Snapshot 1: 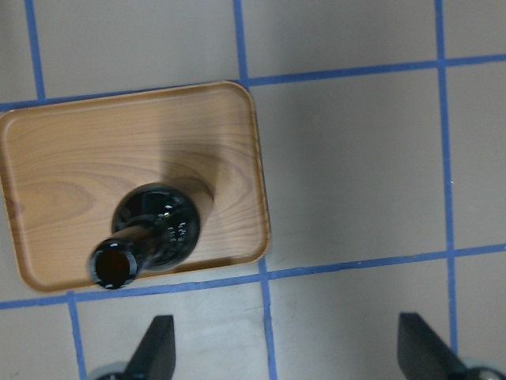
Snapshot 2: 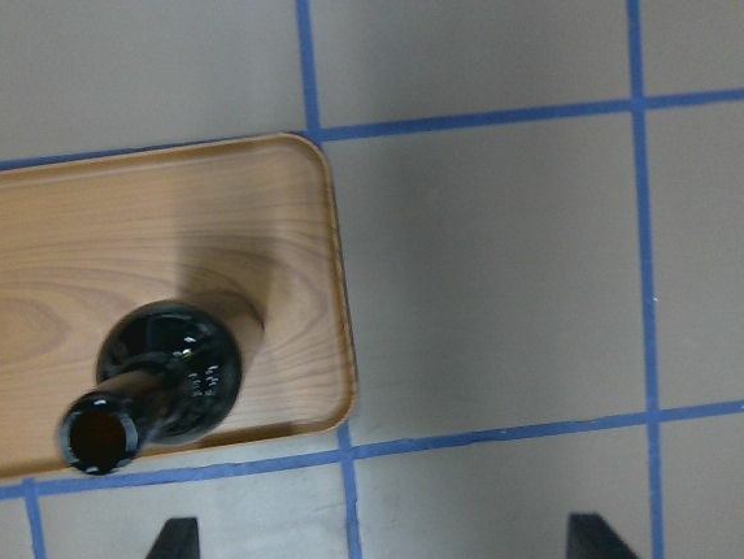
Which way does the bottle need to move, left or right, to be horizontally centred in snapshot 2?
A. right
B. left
A.

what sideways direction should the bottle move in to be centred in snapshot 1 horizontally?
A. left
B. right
B.

